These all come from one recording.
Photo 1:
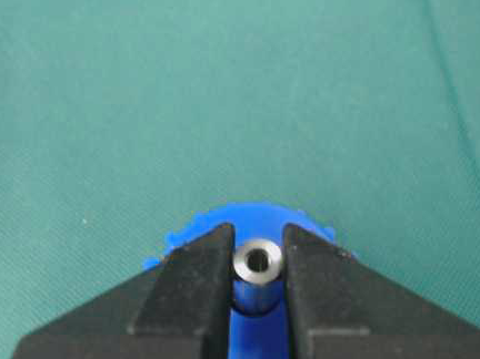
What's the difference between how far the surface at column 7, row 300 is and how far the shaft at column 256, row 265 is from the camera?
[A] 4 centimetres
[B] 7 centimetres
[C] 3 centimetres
B
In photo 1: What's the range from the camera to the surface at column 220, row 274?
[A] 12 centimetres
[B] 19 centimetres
A
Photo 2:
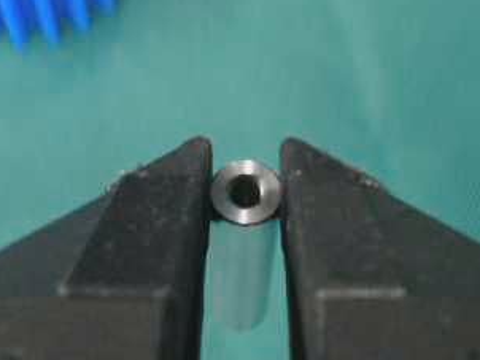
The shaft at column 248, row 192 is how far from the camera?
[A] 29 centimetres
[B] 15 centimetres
B
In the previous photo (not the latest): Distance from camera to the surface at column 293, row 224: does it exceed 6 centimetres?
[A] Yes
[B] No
A
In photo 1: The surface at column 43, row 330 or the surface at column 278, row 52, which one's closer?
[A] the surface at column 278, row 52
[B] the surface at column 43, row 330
B
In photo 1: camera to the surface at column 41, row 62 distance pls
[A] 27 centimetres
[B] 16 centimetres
A
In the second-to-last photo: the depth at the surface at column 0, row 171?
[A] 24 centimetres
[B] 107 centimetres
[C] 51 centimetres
A
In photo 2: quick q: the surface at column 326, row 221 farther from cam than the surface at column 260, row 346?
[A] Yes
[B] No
B
